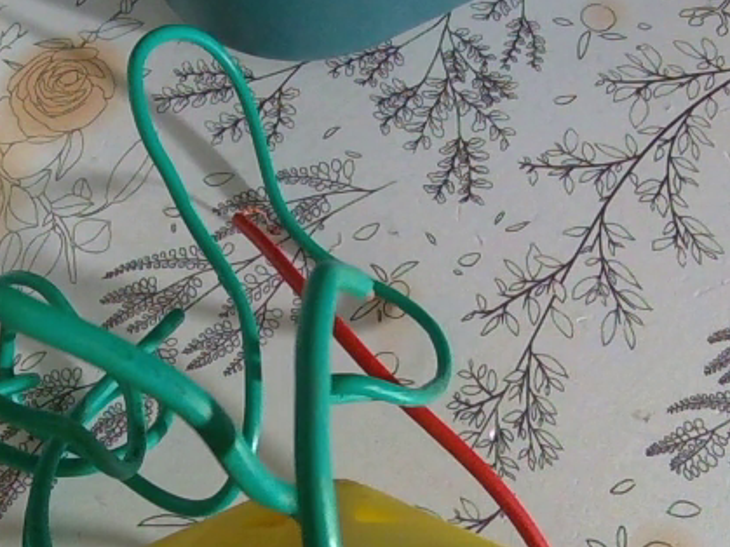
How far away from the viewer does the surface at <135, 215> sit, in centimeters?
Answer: 15.2
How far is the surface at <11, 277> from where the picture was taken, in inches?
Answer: 5.7
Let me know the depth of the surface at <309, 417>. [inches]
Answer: 2.6
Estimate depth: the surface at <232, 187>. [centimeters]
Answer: 15.6
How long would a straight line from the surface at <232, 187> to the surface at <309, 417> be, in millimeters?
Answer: 100
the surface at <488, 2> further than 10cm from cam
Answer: Yep
